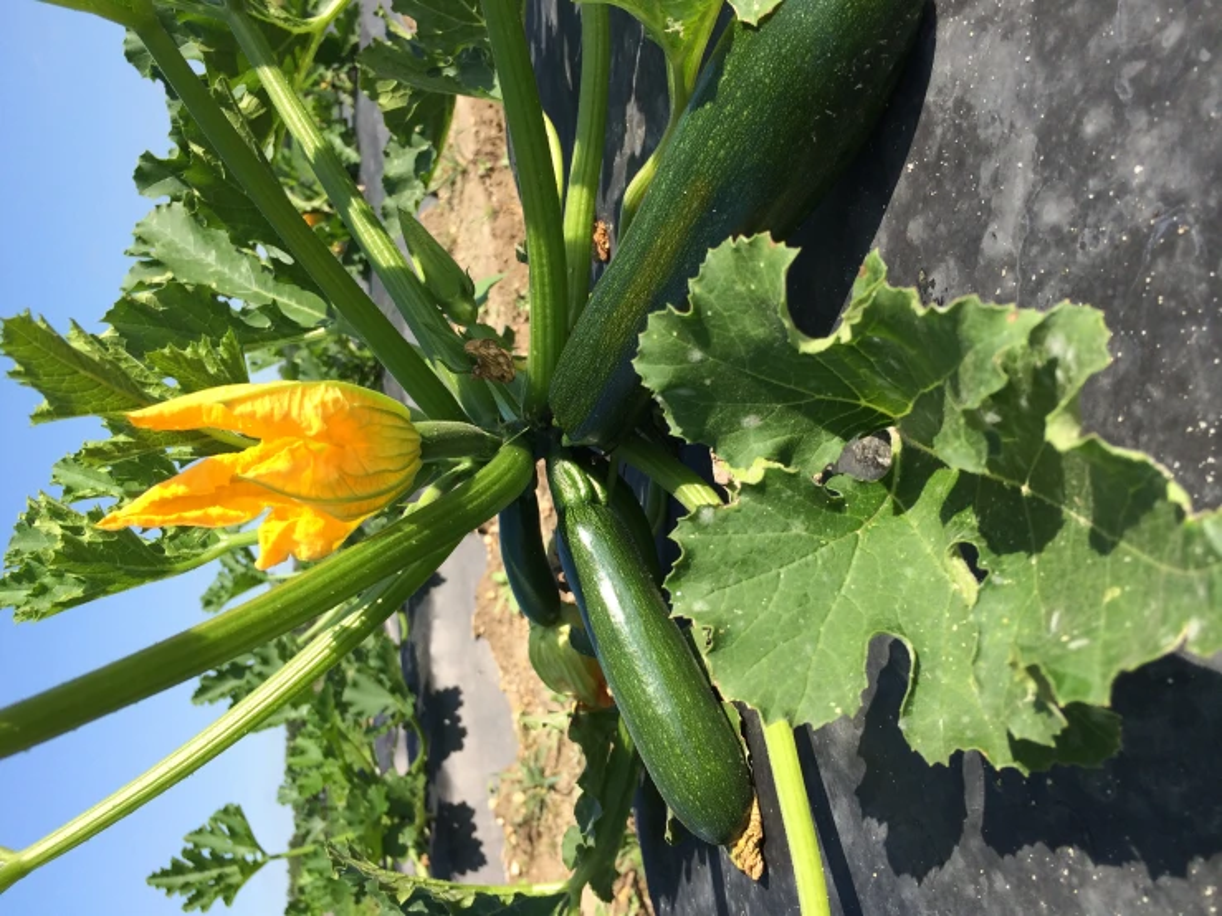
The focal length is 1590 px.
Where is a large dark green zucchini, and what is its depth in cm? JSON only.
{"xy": [652, 668], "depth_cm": 71.6}
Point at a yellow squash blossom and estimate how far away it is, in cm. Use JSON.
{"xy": [286, 465], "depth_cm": 61.5}
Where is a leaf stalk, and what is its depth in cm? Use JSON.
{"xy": [298, 232], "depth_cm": 75.2}
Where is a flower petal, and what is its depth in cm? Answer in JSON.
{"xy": [280, 412], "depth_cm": 61.5}
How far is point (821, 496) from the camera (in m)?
0.611
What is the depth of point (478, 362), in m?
0.775
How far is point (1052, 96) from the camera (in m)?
0.593
